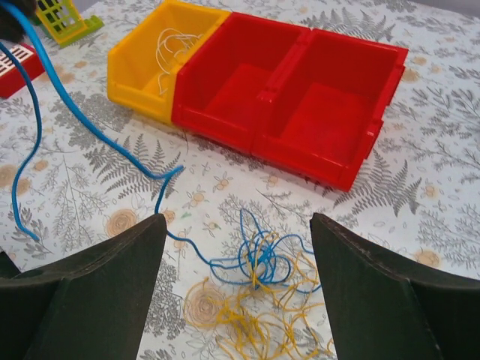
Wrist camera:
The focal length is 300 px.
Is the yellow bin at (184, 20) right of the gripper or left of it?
left

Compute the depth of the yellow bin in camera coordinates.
46.1 centimeters

